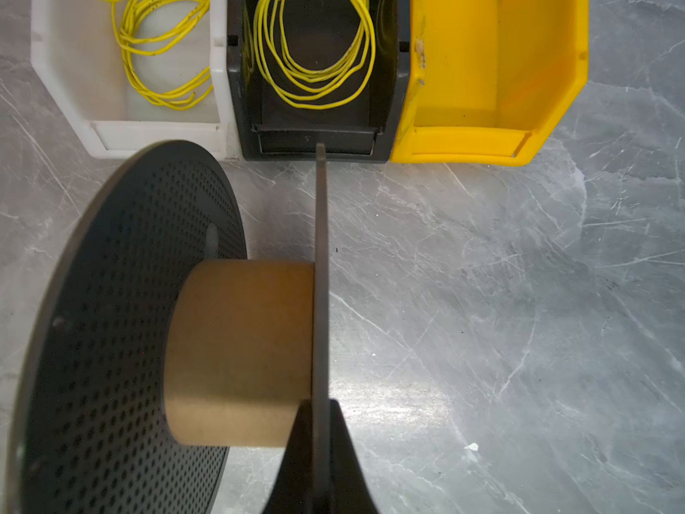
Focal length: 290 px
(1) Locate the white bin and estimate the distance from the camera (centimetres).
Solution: (74, 67), 18.5 cm
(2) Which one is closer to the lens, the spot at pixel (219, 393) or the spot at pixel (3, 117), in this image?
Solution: spot at pixel (219, 393)
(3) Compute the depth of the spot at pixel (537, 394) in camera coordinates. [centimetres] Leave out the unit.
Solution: 29.7
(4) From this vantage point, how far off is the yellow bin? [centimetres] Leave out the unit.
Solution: 28.1
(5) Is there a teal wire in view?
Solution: no
